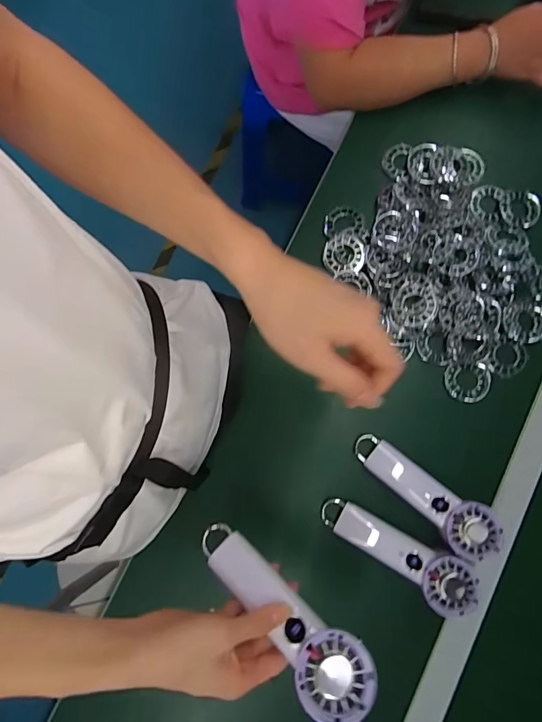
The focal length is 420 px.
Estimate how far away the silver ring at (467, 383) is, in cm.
57.7
